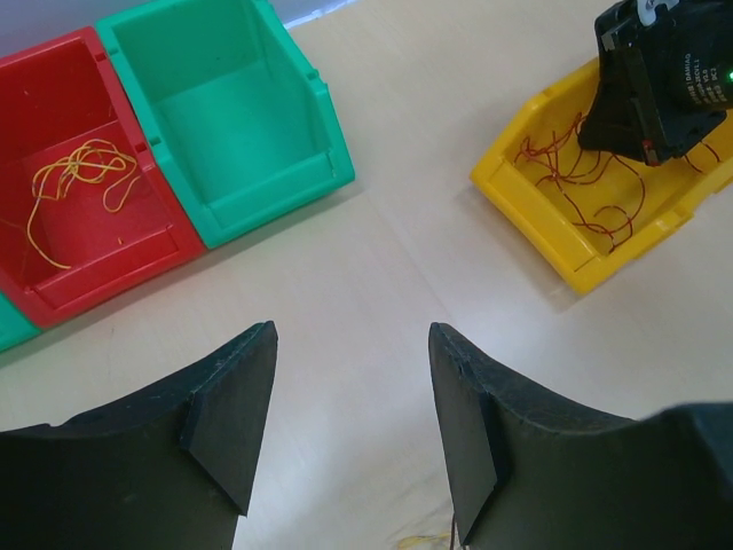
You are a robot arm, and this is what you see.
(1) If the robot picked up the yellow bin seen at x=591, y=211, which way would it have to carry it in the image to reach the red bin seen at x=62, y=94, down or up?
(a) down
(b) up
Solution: (b)
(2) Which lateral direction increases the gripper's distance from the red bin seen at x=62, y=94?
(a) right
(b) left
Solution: (a)
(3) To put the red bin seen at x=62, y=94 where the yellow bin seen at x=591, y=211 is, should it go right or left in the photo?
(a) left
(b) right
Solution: (b)
